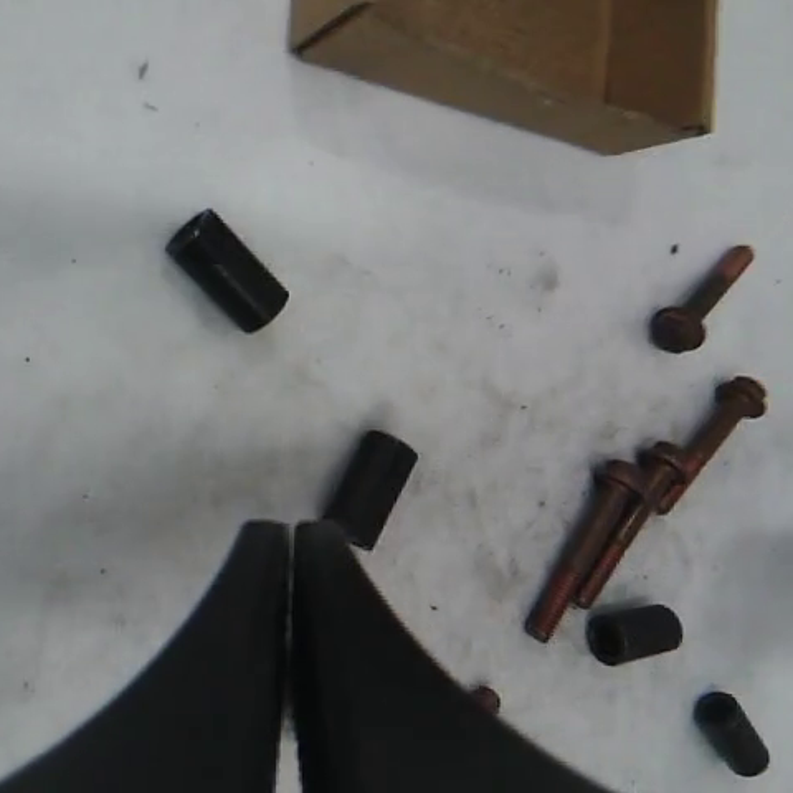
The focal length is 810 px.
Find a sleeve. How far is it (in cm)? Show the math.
Location: (370, 486)
Opposite edges: (341, 474), (396, 502)
Apparent size = sqrt((396 - 341)**2 + (502 - 474)**2) = 62 px
Physical size ~ 1.9 cm
Depth = focal length * physical size / apparent size = 810 * 1.9 / 62 = 24.8 cm
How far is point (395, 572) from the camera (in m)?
0.270
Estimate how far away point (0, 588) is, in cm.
20.8
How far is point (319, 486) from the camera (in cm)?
25.7
